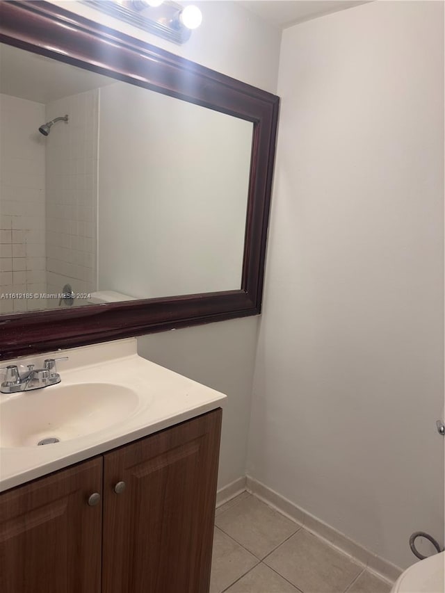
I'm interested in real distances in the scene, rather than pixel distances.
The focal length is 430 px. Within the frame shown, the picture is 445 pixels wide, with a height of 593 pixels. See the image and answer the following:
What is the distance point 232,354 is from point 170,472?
2.79 feet

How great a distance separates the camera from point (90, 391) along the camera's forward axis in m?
1.23

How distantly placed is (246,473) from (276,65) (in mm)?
1906

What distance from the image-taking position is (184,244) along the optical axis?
1.91m

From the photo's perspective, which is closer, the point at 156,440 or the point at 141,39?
the point at 156,440

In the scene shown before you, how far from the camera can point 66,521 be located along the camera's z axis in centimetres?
90

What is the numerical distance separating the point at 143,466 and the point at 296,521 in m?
1.21

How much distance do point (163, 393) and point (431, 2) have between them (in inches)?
58.8

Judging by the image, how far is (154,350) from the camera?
5.17 feet

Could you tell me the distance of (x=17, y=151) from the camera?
4.30 ft

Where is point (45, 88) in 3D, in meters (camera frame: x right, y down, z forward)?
(-0.54, -0.63, 1.30)

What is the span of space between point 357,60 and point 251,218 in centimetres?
71

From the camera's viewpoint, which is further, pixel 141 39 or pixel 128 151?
pixel 128 151

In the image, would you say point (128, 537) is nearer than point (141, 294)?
Yes

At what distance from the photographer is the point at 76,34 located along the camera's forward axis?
1.17 m

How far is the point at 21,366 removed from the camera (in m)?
1.18

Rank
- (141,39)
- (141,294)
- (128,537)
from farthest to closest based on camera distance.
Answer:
(141,294) > (141,39) > (128,537)

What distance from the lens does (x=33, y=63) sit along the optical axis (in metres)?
1.21

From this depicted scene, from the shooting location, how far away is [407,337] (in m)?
1.53

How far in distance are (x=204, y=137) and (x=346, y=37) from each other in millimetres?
648

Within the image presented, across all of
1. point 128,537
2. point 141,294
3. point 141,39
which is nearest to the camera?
point 128,537

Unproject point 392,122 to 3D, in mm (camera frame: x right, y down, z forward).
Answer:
(599, -615, 1500)

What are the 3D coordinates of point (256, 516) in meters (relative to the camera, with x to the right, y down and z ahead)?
(0.16, 1.01, 1.96)
